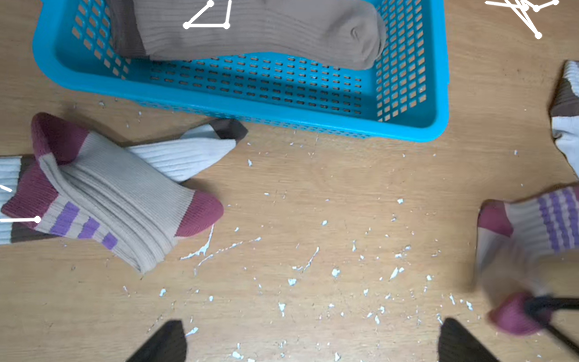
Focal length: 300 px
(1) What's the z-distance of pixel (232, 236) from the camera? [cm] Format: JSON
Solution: {"result_cm": 33.0}
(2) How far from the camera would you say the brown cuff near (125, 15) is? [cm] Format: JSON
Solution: {"result_cm": 27.6}
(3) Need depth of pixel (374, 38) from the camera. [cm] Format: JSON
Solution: {"result_cm": 35.6}
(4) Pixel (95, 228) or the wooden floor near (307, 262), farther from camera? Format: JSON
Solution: {"result": "wooden floor near (307, 262)"}
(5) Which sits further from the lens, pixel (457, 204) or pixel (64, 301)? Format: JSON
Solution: {"result": "pixel (457, 204)"}
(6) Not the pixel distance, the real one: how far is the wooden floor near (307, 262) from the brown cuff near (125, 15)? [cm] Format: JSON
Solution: {"result_cm": 29.2}
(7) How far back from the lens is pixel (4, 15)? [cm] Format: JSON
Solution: {"result_cm": 31.8}
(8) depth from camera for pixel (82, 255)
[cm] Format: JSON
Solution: {"result_cm": 29.9}
